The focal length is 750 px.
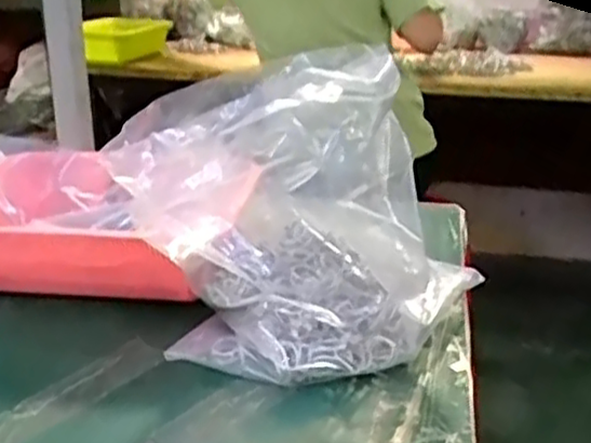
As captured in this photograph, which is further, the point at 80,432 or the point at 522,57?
the point at 522,57

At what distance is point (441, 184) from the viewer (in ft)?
7.298

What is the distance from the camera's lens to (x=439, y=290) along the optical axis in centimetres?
65.8

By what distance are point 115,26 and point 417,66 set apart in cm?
66.7

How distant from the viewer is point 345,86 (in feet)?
1.802

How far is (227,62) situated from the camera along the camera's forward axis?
5.051ft

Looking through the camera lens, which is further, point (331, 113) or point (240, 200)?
point (240, 200)

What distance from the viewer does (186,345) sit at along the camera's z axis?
1.963ft

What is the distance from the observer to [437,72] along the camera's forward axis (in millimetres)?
1341

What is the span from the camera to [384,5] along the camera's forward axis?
48.31 inches

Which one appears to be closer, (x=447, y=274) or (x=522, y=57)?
(x=447, y=274)

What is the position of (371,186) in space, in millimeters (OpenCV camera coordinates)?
(58, -27, 574)

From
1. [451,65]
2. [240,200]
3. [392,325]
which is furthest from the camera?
[451,65]

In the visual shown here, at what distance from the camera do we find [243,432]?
1.655 ft

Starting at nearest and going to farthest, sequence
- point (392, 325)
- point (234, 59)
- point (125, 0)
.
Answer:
point (392, 325) < point (234, 59) < point (125, 0)

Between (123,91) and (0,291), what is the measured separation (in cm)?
122.0

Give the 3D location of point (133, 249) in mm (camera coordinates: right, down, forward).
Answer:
(-137, 23, 633)

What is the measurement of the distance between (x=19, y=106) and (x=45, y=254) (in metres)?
1.284

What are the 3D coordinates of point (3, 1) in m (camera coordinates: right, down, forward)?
(-0.702, -0.529, 1.804)

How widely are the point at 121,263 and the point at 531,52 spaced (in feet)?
3.236

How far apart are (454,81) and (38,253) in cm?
90.2

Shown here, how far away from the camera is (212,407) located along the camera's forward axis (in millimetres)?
532
